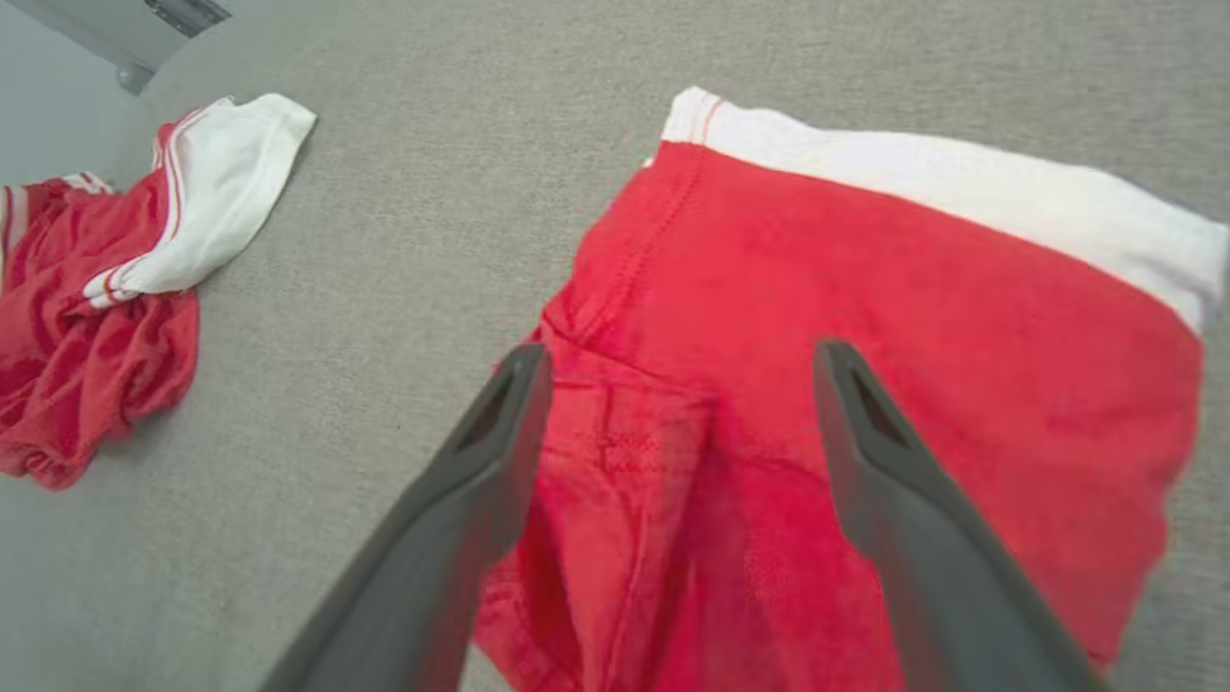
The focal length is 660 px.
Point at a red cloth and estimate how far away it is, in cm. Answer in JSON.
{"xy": [70, 366], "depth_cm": 31.5}
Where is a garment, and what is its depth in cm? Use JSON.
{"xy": [678, 453], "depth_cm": 16.2}
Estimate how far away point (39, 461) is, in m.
0.329
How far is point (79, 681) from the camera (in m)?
0.298
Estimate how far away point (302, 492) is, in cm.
26.1
